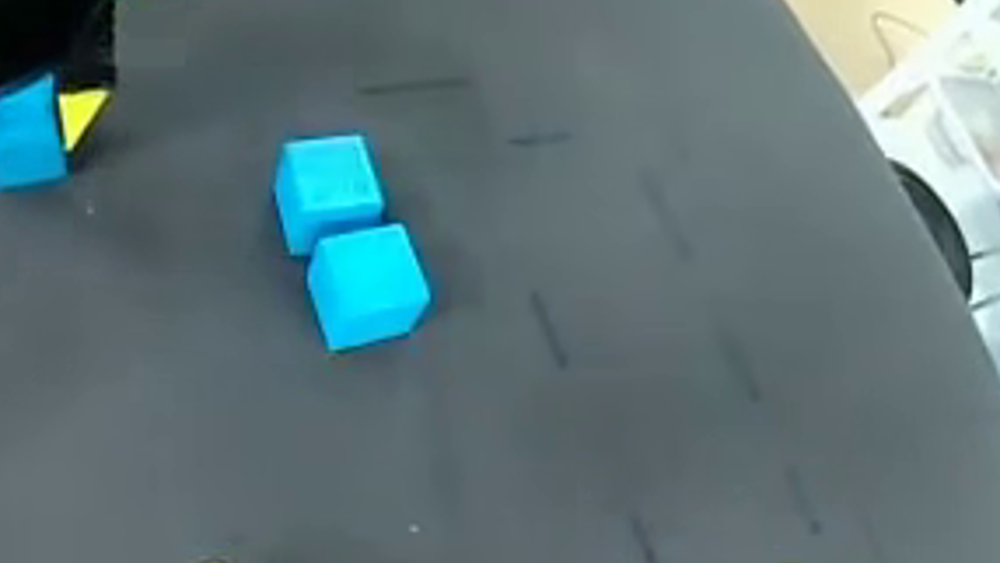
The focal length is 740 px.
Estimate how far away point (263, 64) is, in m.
0.29
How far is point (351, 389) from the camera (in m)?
0.25
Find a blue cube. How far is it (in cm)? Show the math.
Pixel: (323, 180)
Opposite edges: (277, 204), (373, 172)
Span in the image = √((373 - 277)² + (204 - 172)²) = 101 px
Actual span ≈ 3.5 cm
Depth = focal length × actual span / span in the image = 740 × 3.5 / 101 = 25.6 cm
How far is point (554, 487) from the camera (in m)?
0.26
